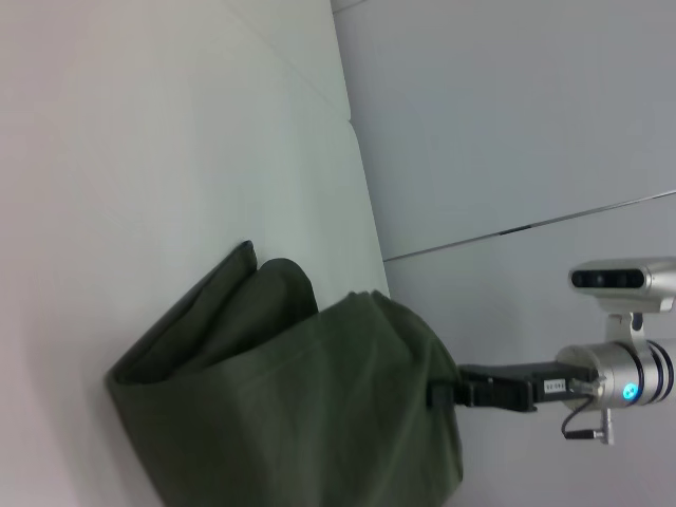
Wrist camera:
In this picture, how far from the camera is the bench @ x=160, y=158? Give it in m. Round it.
That's 0.40 m.
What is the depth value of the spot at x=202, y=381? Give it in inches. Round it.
It's roughly 13 in from the lens.
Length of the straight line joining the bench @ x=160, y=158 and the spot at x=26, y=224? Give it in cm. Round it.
Estimated: 13 cm.
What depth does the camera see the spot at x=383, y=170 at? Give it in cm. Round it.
It's 93 cm away.
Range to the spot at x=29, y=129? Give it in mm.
About 301 mm.
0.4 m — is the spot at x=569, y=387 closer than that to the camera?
No.
